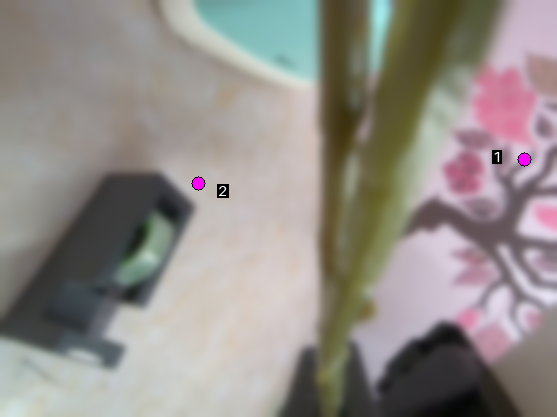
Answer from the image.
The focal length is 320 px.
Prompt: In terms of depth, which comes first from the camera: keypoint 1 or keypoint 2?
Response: Keypoint 2.

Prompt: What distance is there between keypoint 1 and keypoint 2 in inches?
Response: 23.4 inches.

